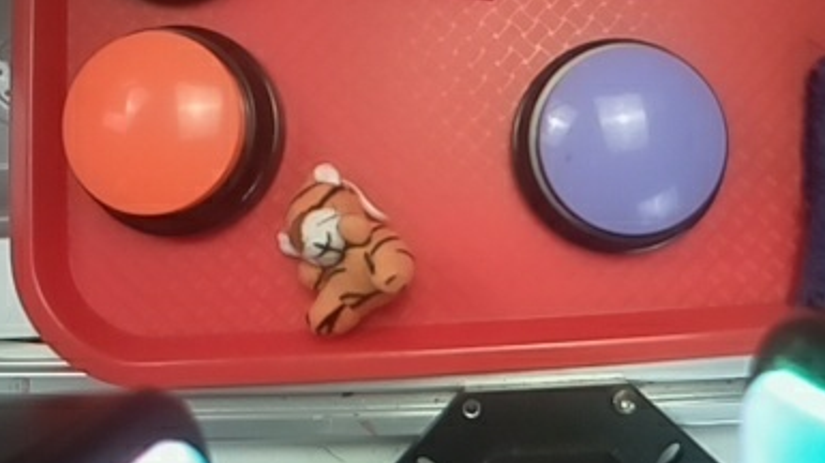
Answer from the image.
[request] To get to the orange button at <159, 125> in this view, which way must the lavender button at <626, 140> slide, left or right?
A) right
B) left
[reply] B
[request] Direction check: does moving the lavender button at <626, 140> to the small stuffed tiger mean going left or right in the image?
A) right
B) left
[reply] B
[request] Is the lavender button at <626, 140> narrow enough to grasp if the fingers open to 0.1 m?
A) Yes
B) No
[reply] A
[request] The small stuffed tiger won't move. To reach it, does the lavender button at <626, 140> go up or down in the image?
A) up
B) down
[reply] B
[request] Down or up in the picture: which way must the small stuffed tiger go to end up at the orange button at <159, 125>?
A) up
B) down
[reply] A
